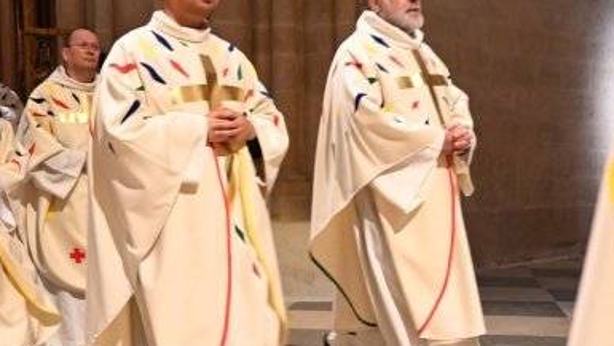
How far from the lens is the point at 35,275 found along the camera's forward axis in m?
5.12

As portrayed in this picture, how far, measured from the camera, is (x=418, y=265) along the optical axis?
3370 mm

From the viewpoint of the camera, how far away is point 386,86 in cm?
362

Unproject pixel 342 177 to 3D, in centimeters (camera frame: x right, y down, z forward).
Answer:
(14, 2, 355)

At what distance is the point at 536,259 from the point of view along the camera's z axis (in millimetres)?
9420

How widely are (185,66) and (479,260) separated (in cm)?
614

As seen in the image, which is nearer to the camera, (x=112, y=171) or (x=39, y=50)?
(x=112, y=171)

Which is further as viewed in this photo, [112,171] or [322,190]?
[322,190]

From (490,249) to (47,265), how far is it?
4886mm

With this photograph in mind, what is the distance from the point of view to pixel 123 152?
284 cm

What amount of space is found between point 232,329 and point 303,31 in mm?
4802

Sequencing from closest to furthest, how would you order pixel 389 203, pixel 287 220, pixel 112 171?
pixel 112 171, pixel 389 203, pixel 287 220

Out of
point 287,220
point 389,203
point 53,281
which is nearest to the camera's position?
point 389,203

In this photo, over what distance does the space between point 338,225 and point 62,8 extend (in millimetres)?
4358

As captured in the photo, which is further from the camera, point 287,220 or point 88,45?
point 287,220

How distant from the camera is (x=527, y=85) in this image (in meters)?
9.29

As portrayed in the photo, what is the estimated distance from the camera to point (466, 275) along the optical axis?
11.2 ft

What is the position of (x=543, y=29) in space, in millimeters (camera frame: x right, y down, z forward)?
(2526, -1527, 9508)

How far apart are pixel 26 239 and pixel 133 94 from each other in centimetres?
300

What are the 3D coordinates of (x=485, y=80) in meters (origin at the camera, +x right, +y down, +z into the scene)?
(1.77, -0.91, 8.77)

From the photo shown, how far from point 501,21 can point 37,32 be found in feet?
14.9

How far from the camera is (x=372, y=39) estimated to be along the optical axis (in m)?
3.68

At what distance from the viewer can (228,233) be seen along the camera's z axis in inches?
112
